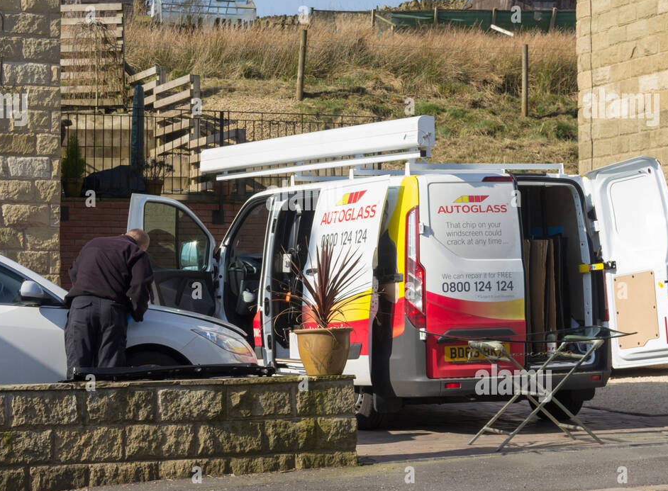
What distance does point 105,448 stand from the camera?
6857mm

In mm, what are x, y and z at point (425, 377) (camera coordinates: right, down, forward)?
(747, 1082, 8749)

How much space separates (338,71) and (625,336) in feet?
78.0

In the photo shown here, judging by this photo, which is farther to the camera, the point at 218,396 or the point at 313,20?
the point at 313,20

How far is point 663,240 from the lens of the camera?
9090mm

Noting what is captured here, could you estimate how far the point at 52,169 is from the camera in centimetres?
1208

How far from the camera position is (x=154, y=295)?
34.0 feet

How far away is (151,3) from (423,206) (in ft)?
99.3

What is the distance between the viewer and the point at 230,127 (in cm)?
2418

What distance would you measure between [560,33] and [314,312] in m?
28.8

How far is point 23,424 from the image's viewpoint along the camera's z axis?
6646 mm

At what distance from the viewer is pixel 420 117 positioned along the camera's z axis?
8440mm

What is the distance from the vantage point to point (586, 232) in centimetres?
962

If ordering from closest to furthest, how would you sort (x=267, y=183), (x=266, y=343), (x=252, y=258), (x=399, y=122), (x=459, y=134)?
(x=399, y=122) → (x=266, y=343) → (x=252, y=258) → (x=267, y=183) → (x=459, y=134)

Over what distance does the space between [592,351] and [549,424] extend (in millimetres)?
1545

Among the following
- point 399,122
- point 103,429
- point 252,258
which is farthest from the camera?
point 252,258

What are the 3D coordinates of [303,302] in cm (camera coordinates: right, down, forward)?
(-27, 50, 932)

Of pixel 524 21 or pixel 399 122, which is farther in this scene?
pixel 524 21

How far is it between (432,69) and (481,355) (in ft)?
82.2

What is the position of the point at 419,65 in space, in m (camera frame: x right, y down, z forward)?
(2.65, -5.59, 32.99)

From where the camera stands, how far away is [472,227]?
888 centimetres

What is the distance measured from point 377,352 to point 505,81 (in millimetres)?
25032
